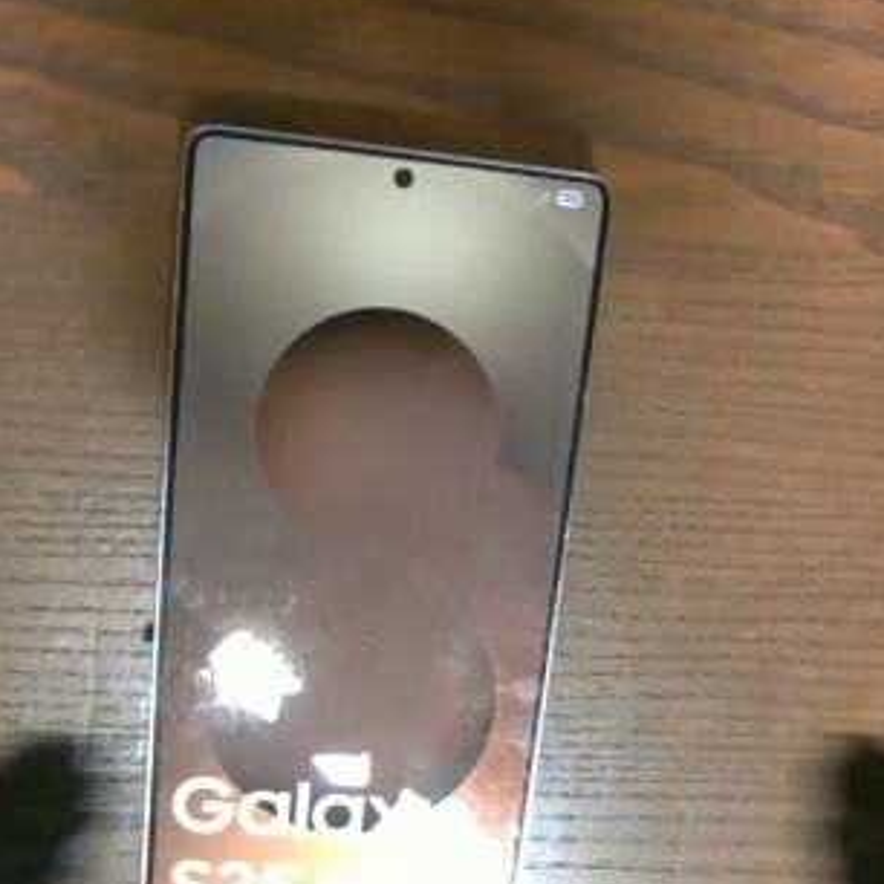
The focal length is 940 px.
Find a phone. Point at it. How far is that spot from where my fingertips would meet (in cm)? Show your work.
Where the fingertips would meet: at (452, 786), depth ≈ 9.5 cm
Phone: at (385, 267), depth ≈ 17.1 cm
Forward = object depth − fingertip depth = 17.1 − 9.5 = 7.6 cm
Right of the fingertips ≈ -1.3 cm
Down from the fingertips ≈ -6.8 cm
Distance = √(forward² + right² + down²) = √(7.6² + (-1.3)² + (-6.8)²) = 10.3 cm
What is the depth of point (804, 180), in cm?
18.9
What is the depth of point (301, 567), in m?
0.181
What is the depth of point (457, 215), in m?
0.171
